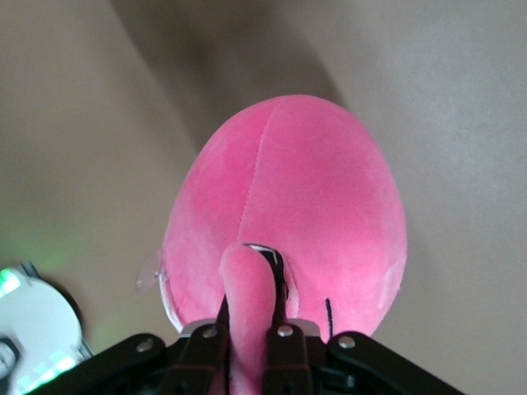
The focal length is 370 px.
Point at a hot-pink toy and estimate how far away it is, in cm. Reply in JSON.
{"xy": [291, 178], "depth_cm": 18.3}
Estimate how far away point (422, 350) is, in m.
0.437
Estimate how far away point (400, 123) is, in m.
0.377
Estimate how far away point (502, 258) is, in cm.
38.5
